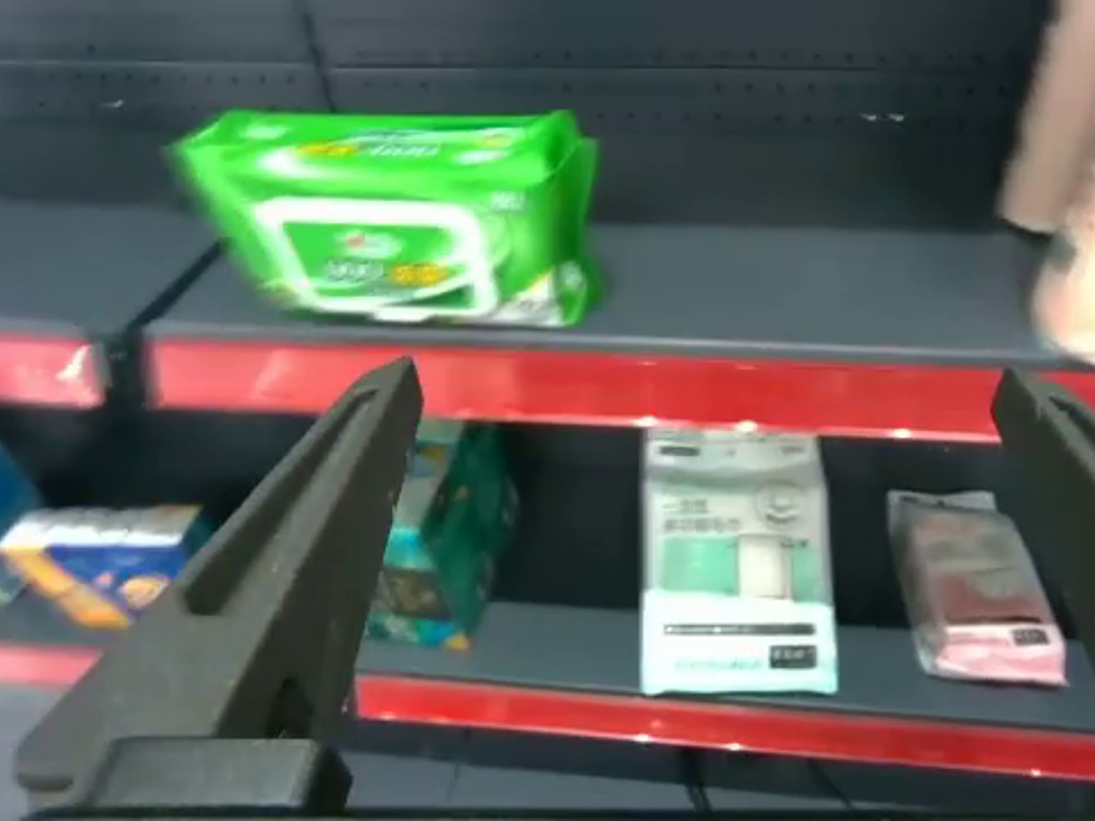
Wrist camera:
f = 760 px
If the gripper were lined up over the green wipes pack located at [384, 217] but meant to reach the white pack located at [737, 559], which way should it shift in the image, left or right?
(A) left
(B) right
(B) right
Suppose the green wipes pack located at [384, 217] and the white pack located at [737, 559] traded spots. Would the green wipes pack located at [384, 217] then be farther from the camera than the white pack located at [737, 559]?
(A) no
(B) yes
(B) yes
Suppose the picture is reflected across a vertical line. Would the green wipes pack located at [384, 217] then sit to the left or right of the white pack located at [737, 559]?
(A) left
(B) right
(B) right
